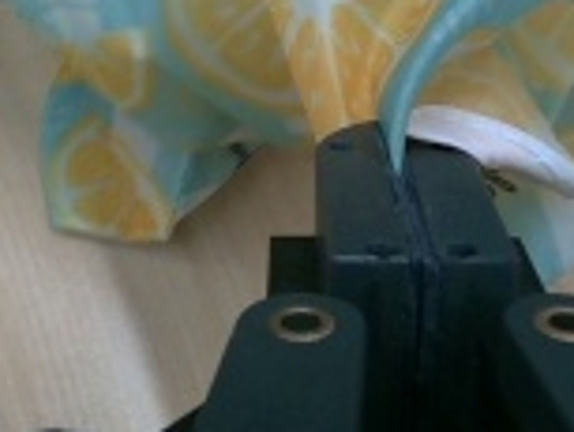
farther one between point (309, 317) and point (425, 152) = point (425, 152)
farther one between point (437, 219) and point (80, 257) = point (80, 257)
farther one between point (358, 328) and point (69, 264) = point (69, 264)
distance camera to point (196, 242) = 20.4 cm
